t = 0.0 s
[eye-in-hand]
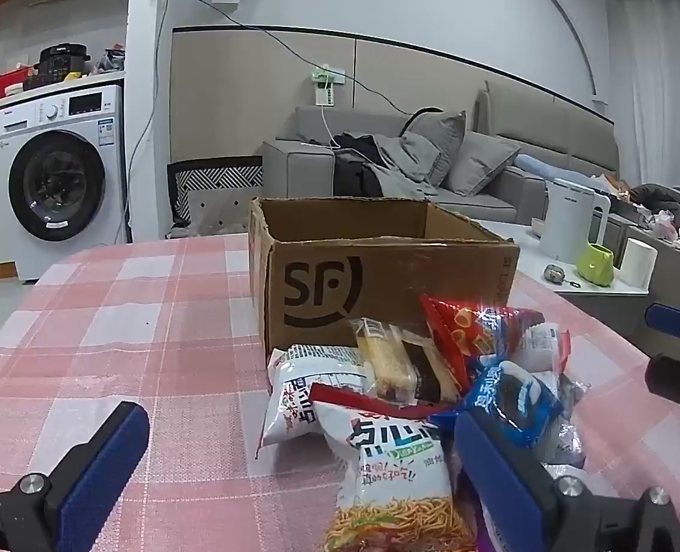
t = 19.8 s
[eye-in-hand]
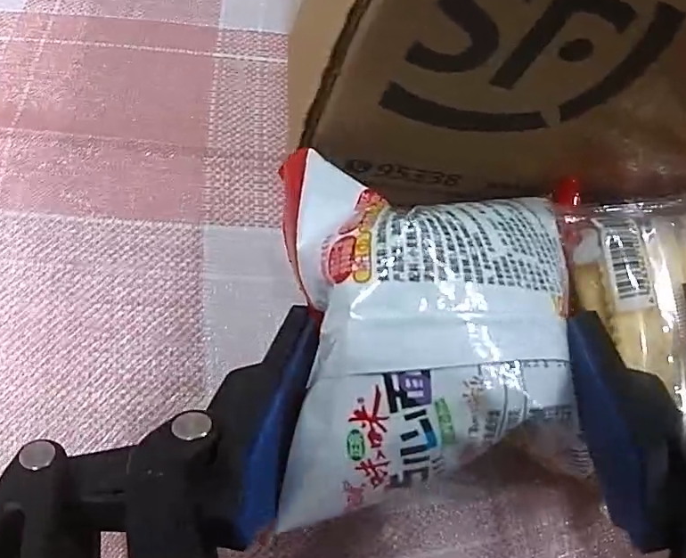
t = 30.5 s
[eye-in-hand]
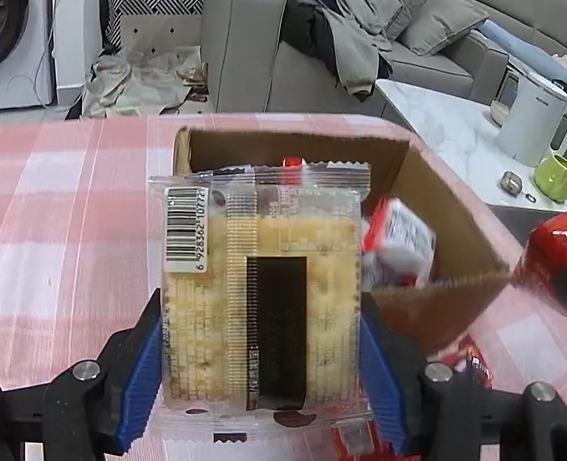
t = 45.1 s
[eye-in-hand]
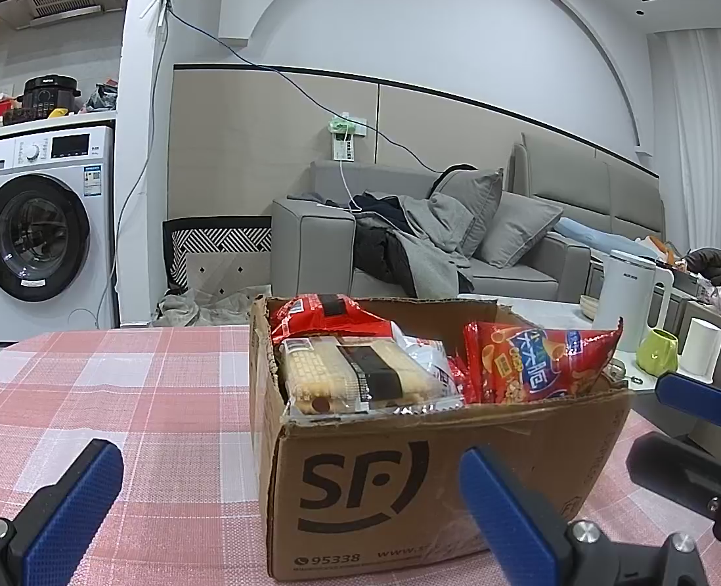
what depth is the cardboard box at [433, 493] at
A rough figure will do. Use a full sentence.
Measured from the camera, the cardboard box at [433, 493] is 0.2 m away.
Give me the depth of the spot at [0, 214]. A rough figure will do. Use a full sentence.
The distance between the camera and the spot at [0, 214] comes out to 1.4 m.
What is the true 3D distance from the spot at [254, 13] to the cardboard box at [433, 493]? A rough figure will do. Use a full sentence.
A straight line from the spot at [254, 13] to the cardboard box at [433, 493] would be 3.1 m long.
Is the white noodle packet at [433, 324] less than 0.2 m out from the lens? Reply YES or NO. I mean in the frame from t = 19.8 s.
YES.
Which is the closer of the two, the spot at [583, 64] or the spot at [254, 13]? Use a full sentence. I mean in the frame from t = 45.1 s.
Depth-wise, of the spot at [583, 64] and the spot at [254, 13], the nearer is the spot at [254, 13].
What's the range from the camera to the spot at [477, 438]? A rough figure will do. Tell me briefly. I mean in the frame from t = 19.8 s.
The spot at [477, 438] is at a depth of 0.1 m.
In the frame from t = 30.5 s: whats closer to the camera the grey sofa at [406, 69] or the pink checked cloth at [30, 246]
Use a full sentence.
In the comparison between the grey sofa at [406, 69] and the pink checked cloth at [30, 246], the closer to the camera is the pink checked cloth.
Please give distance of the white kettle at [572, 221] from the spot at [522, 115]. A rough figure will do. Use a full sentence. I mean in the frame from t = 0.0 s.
From the white kettle at [572, 221] to the spot at [522, 115] it is 2.5 m.
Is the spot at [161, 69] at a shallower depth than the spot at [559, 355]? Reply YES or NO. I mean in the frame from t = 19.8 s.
NO.
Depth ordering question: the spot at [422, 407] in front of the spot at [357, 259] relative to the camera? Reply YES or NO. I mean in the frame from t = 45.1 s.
YES.
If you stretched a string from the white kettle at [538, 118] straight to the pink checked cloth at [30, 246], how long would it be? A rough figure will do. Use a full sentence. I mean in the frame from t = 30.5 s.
From the white kettle at [538, 118] to the pink checked cloth at [30, 246] it is 1.4 m.
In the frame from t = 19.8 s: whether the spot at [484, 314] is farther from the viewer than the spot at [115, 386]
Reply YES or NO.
NO.
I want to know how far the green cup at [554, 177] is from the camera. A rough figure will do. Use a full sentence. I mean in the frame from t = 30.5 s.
The camera depth at the green cup at [554, 177] is 0.9 m.
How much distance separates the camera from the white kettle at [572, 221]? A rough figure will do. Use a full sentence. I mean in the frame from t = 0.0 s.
The image puts the white kettle at [572, 221] at a depth of 1.1 m.
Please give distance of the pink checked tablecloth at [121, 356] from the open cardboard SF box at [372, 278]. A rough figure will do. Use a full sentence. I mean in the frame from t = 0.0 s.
The distance of the pink checked tablecloth at [121, 356] from the open cardboard SF box at [372, 278] is about 0.3 m.
